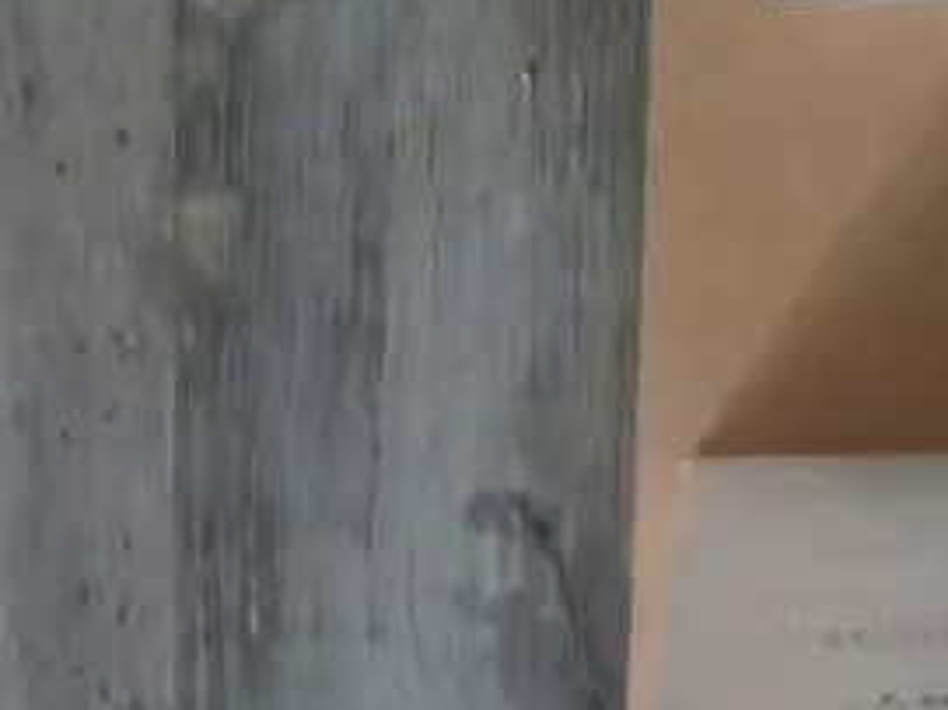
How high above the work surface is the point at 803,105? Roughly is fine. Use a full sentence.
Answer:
The point at 803,105 is 0cm above the work surface.
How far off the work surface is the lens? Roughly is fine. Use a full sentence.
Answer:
The lens's height over the work surface is 34cm.
